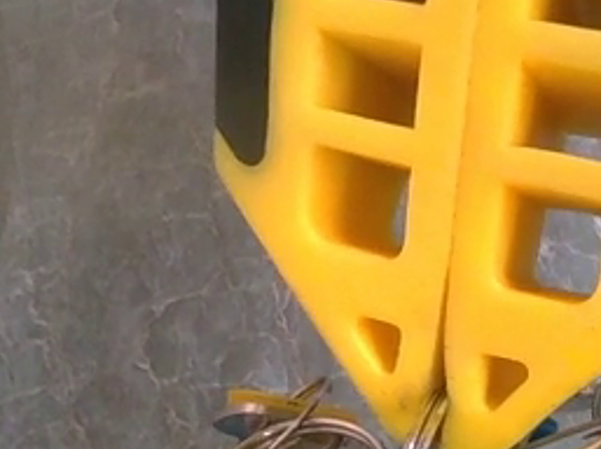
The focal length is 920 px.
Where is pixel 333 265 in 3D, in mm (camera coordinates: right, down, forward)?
(3, 4, 93)

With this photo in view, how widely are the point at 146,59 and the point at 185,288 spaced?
0.077m

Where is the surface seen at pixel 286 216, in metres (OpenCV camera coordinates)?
(-0.001, -0.001, 0.093)

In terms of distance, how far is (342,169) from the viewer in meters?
0.096

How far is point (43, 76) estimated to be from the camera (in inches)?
11.33

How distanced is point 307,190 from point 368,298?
1.2 cm

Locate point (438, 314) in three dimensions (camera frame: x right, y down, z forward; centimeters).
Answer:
(1.4, 0.9, 8.9)

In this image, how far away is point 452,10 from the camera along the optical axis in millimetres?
80

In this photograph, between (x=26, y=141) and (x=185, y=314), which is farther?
(x=26, y=141)

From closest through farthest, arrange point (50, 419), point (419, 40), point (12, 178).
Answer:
point (419, 40) → point (50, 419) → point (12, 178)

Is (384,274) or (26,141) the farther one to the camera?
(26,141)

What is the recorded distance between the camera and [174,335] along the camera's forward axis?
25.0 cm

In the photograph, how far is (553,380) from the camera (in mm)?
87

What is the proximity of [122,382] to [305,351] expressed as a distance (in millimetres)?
48

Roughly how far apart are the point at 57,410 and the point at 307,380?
6.4cm

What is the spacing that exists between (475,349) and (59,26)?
0.780ft

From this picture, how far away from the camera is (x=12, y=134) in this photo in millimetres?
279

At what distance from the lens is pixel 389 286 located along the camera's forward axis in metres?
0.091

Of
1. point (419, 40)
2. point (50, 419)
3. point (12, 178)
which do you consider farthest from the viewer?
point (12, 178)

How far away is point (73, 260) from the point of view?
261mm

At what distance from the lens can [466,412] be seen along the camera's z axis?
0.091 meters
